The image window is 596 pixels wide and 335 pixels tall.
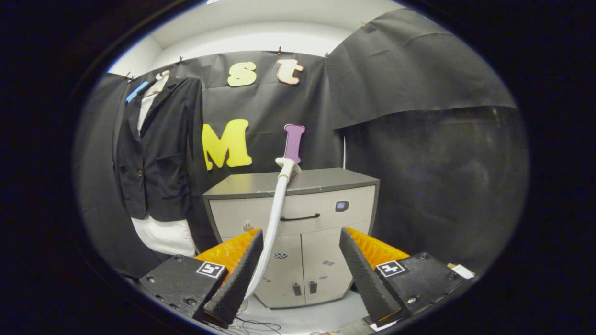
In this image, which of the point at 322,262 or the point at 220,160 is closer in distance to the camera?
the point at 322,262

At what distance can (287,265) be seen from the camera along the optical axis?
45.1 centimetres

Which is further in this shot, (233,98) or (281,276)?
(233,98)

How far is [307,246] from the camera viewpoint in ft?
1.468

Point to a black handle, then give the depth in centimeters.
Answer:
(299, 217), 42.2 centimeters

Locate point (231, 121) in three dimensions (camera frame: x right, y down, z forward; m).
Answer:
(-0.396, -0.315, 0.824)

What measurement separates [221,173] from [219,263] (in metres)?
0.868

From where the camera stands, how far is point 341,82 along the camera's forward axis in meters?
0.787

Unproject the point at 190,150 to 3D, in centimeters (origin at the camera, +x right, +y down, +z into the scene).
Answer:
(-36.5, -6.9, 42.5)

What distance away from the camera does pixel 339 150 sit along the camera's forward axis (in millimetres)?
1007

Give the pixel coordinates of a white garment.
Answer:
(165, 234)

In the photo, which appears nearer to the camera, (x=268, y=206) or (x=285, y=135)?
(x=268, y=206)

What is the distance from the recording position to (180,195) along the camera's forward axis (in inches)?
14.70

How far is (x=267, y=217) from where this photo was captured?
1.320 ft

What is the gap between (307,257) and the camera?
45.7 cm

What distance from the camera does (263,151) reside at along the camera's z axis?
92.5 centimetres

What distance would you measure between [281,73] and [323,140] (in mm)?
628

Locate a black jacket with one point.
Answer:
(158,149)

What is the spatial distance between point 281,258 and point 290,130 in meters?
0.826

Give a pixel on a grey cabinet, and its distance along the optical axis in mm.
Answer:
(328, 180), 500 mm

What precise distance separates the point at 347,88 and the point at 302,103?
0.328 meters
